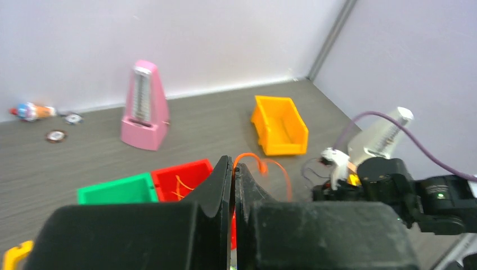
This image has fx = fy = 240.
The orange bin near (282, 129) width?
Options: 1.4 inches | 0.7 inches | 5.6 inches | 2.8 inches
5.6 inches
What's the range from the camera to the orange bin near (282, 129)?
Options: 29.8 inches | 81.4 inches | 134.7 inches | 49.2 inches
29.8 inches
